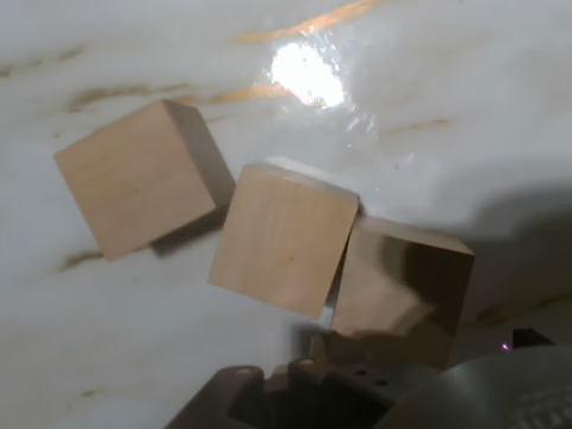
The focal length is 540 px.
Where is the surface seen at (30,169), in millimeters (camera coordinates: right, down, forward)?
(-125, -22, 278)

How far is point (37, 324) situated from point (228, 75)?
0.160 metres

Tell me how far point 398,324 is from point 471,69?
0.399ft

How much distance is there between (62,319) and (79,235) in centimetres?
4.5

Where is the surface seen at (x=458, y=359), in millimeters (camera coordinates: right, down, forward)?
(84, 71, 258)

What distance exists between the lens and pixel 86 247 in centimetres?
27.9

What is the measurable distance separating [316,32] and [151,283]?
0.146 meters

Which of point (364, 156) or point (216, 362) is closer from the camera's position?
point (364, 156)

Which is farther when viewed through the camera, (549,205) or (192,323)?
(192,323)

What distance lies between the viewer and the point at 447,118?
0.246 metres

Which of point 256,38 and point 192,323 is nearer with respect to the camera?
point 256,38

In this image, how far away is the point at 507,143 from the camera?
244 millimetres

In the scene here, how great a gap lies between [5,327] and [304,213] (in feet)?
0.591

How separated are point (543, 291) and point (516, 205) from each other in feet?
0.143

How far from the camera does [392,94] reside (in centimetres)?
24.9

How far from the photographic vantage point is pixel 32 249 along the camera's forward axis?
0.283m

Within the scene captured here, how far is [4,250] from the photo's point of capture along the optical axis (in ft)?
0.936

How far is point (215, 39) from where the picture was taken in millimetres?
257

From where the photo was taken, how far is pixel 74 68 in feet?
0.881

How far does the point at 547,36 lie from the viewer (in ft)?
0.773

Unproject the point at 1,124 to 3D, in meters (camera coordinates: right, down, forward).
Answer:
(-0.138, -0.044, 0.277)
